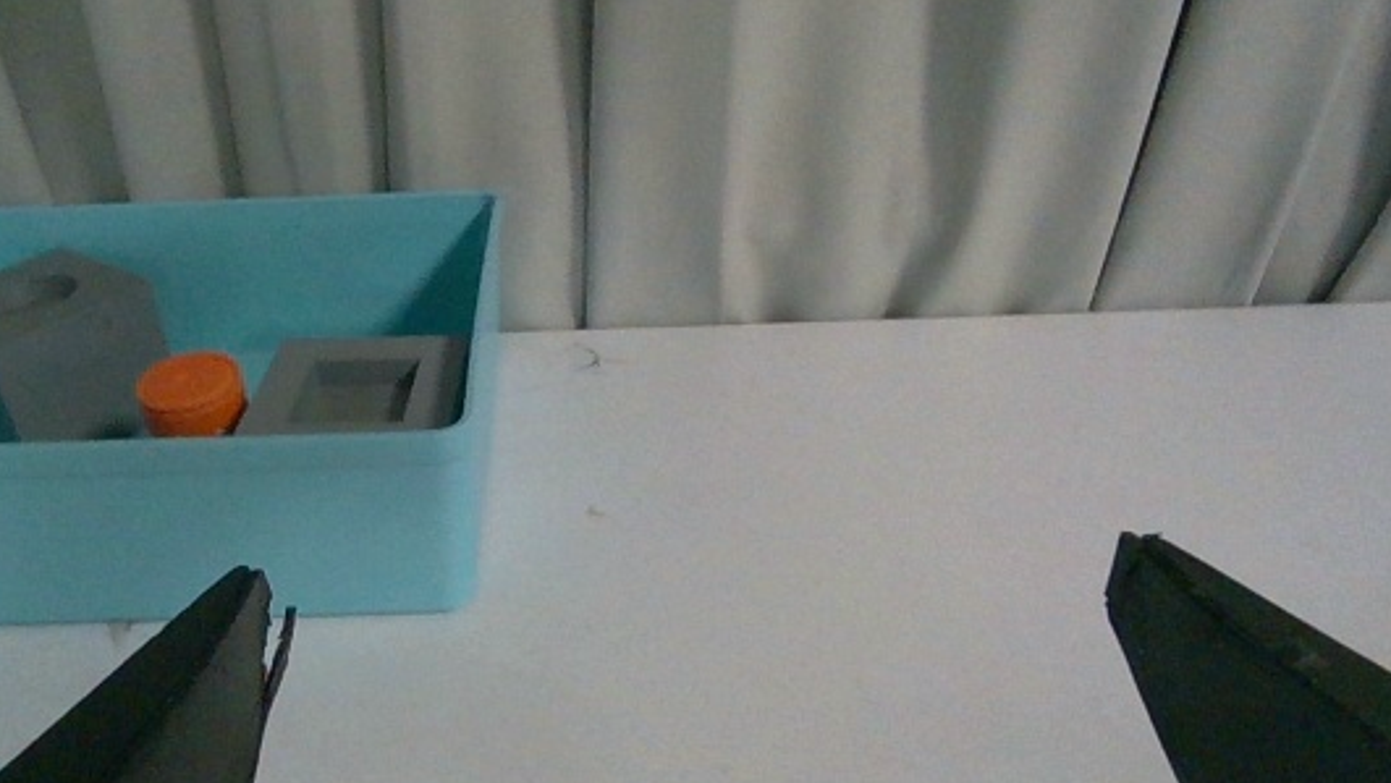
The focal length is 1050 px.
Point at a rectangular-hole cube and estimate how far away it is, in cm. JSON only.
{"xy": [352, 386], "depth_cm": 46.8}
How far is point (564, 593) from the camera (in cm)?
46.0
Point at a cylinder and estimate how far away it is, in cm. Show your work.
Location: (187, 394)
Opposite edges: (137, 394), (244, 394)
Size in pixels = 244 - 137 = 107 px
True size ≈ 4.6 cm
Distance from the camera = focal length × true size / size in pixels = 1050 × 4.6 / 107 = 45.1 cm
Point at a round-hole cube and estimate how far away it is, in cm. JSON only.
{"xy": [35, 339], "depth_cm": 49.8}
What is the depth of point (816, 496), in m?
0.511
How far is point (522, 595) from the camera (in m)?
0.459
